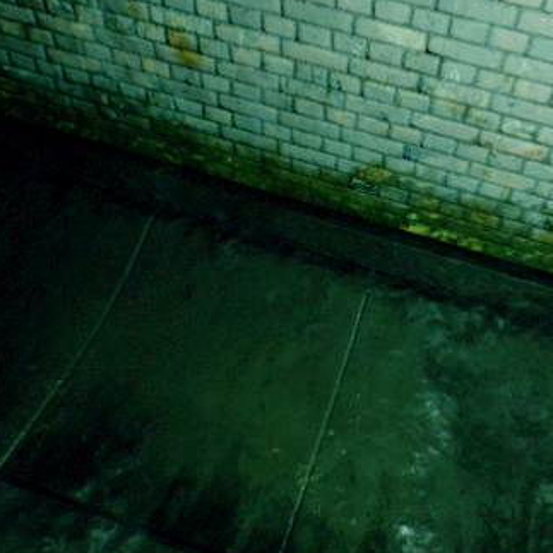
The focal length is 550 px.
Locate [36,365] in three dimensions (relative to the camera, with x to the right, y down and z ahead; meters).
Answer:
(-1.11, 0.39, 3.00)

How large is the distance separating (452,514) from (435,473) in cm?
18

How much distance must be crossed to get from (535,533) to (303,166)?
78.0 inches

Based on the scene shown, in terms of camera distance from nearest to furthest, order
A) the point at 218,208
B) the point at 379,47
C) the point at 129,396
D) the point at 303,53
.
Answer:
the point at 379,47 → the point at 303,53 → the point at 129,396 → the point at 218,208

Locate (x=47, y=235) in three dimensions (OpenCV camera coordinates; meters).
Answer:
(-1.22, -0.26, 3.29)

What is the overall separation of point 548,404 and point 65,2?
9.85 ft

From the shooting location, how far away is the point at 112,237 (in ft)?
10.6

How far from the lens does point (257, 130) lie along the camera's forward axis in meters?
2.71

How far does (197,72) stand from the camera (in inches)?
102

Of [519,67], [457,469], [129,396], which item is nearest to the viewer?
[519,67]

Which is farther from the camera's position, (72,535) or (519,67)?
(72,535)

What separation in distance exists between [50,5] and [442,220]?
214 cm

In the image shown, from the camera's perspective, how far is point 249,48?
237cm

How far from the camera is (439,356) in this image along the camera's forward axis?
9.11ft

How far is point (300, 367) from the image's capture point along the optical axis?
9.43 ft

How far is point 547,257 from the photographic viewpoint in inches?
102

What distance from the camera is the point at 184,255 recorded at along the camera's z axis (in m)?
3.12

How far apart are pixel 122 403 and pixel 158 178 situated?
44.8 inches

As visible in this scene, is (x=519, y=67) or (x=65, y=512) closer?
(x=519, y=67)

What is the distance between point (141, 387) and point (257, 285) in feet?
2.37

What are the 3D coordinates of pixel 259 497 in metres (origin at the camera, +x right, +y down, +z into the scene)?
(-0.04, 0.93, 2.61)

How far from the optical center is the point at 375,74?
7.25 ft
